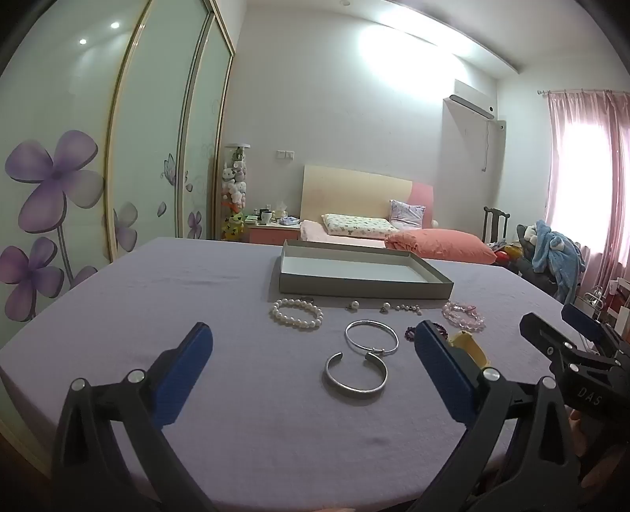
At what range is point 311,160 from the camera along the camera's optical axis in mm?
2315

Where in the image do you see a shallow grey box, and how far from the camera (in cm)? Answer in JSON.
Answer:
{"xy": [365, 286], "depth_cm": 39.2}

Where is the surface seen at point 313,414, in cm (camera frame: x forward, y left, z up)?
(17.6, 0.2, -13.6)

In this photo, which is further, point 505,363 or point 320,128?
point 320,128

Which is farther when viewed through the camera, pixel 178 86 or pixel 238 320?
pixel 178 86

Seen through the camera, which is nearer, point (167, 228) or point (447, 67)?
point (167, 228)

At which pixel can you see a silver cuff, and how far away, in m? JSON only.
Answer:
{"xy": [355, 375], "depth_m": 0.229}

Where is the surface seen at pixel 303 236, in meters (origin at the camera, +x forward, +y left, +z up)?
(2.033, 0.096, 0.161)

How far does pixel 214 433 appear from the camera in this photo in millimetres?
141

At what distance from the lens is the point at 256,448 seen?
0.136 meters

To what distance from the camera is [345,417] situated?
17.6cm

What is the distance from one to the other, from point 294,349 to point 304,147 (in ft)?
7.657

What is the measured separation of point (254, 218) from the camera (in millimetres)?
2189

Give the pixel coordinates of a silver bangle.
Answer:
(371, 335)

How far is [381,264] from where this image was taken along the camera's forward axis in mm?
578

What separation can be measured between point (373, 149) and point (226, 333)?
2507mm

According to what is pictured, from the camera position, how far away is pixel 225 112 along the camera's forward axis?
6.694ft

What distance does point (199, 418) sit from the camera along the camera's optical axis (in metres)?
0.151

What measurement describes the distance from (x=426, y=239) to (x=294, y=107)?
1.808 m

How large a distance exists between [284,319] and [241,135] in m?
2.349

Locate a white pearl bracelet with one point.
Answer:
(297, 312)
